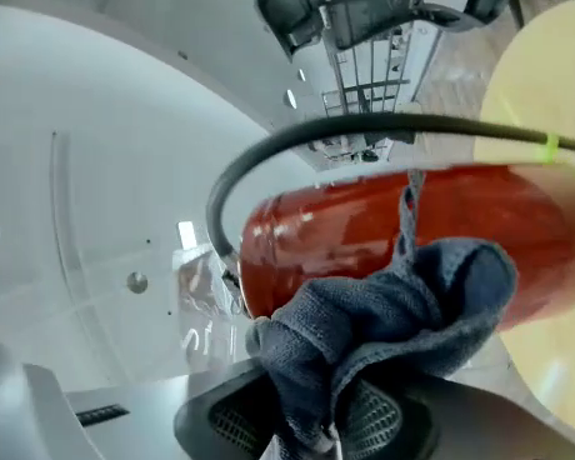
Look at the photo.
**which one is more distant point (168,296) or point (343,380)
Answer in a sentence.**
Measured from the camera, the farther of point (168,296) and point (343,380) is point (168,296).

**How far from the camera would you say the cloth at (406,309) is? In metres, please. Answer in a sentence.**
Judging by eye, the cloth at (406,309) is 0.07m from the camera.

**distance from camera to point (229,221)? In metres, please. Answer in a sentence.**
The scene depth at point (229,221) is 4.07m.

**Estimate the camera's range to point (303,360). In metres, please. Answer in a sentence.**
The photo places point (303,360) at a depth of 0.07m.

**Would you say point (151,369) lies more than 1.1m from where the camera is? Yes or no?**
yes

